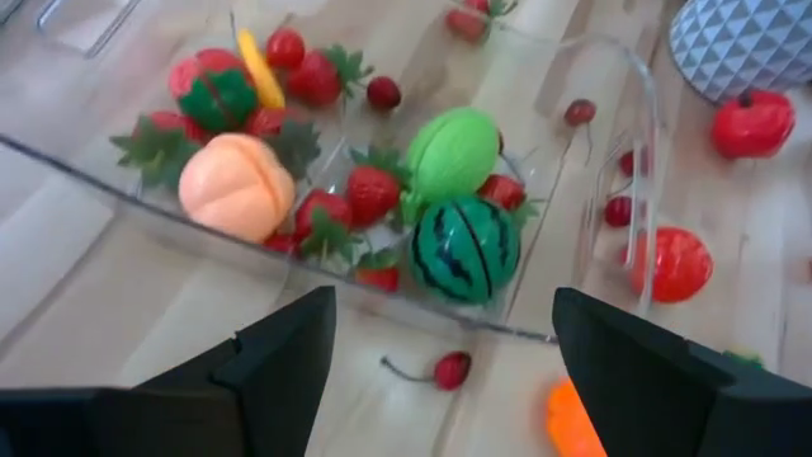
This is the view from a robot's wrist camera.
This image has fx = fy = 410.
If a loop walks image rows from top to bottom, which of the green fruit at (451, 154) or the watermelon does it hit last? the watermelon
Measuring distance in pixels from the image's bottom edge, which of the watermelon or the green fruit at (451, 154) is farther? the green fruit
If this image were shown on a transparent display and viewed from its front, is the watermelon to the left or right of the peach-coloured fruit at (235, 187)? right
